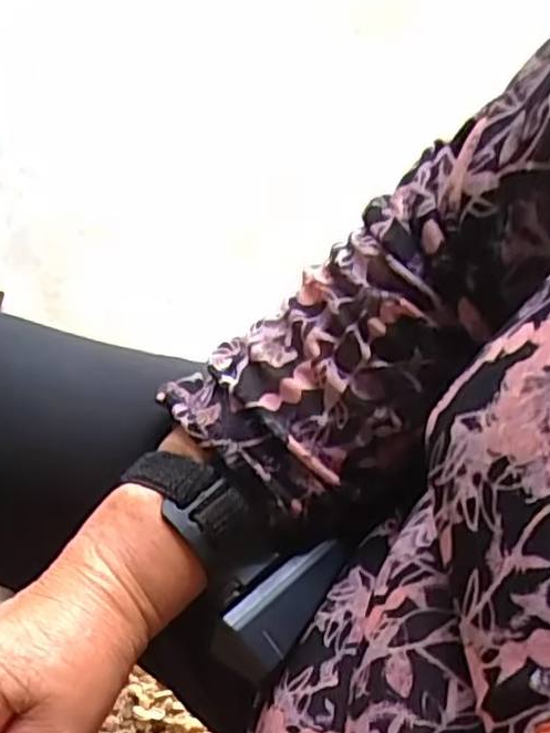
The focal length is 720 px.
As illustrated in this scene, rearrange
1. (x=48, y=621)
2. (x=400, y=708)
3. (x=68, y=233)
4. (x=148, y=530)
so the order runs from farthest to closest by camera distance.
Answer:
(x=68, y=233), (x=148, y=530), (x=48, y=621), (x=400, y=708)

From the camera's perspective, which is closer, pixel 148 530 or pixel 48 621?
pixel 48 621

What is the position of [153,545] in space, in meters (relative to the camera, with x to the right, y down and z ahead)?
(-0.048, 0.071, 0.275)

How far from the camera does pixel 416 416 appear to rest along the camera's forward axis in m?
0.313

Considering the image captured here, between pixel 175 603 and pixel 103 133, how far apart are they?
0.681 meters

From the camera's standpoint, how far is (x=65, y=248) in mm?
1016

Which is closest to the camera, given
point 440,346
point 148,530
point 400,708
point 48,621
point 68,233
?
point 400,708

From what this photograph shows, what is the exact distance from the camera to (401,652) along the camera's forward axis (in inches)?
8.87

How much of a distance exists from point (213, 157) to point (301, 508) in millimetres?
662

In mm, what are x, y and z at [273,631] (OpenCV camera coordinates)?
(1, 110, 284)

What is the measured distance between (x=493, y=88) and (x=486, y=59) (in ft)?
0.154

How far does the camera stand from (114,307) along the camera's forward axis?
1116 mm

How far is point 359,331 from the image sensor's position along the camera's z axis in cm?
30.8

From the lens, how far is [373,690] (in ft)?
0.738

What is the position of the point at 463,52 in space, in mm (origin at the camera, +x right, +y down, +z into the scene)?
(142, -238, 700)

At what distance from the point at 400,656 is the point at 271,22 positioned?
1.925 ft

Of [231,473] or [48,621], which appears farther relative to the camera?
[231,473]

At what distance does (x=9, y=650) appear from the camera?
236mm

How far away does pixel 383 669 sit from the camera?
226 millimetres

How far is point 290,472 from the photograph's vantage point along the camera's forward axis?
297 millimetres

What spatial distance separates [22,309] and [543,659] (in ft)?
3.259

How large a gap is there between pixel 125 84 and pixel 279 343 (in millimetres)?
546

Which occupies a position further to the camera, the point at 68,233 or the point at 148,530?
the point at 68,233
